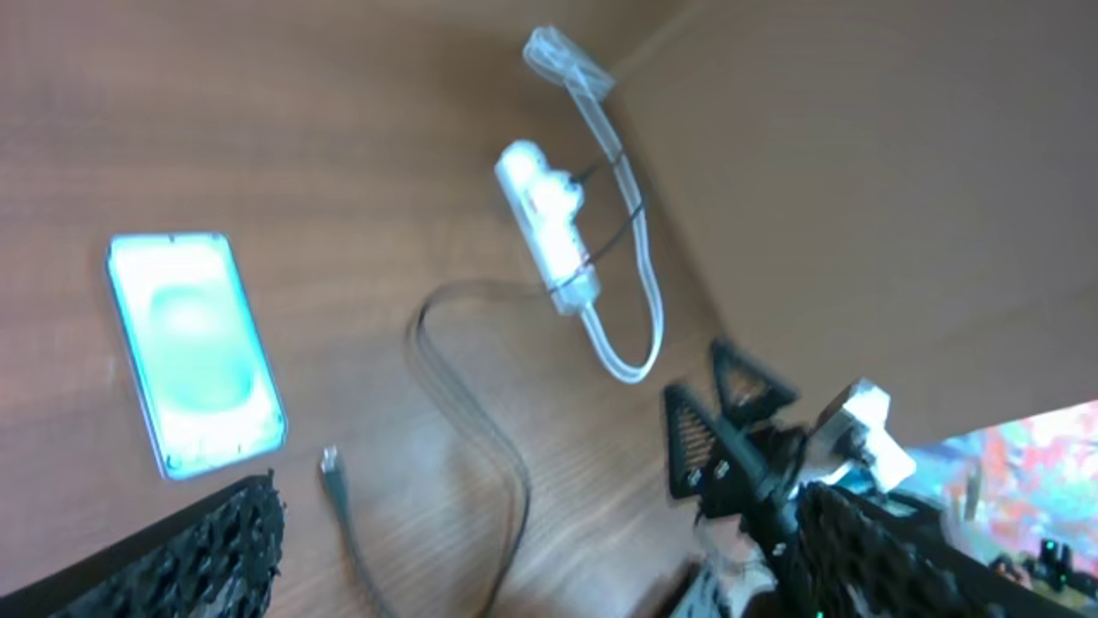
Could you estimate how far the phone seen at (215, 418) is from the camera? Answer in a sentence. The distance from the camera to the phone seen at (215, 418) is 33.8 centimetres.
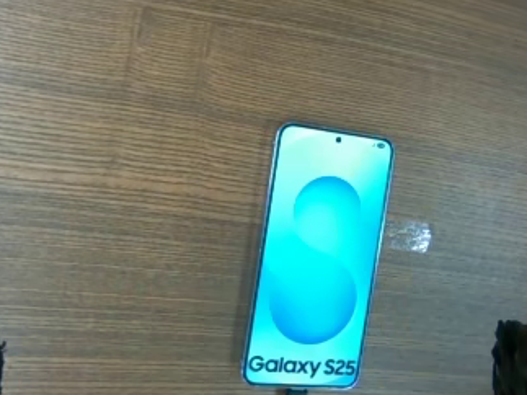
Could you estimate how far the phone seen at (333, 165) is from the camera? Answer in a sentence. The distance from the camera to the phone seen at (333, 165) is 29.5 centimetres.
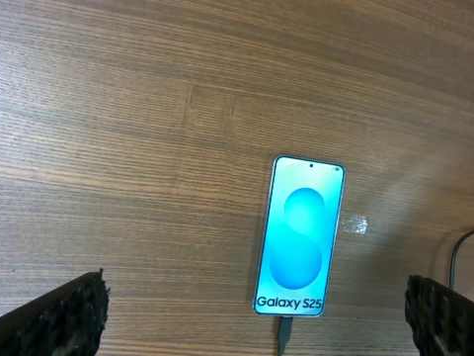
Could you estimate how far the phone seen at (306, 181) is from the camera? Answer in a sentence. The distance from the camera to the phone seen at (306, 181) is 29.4 centimetres.
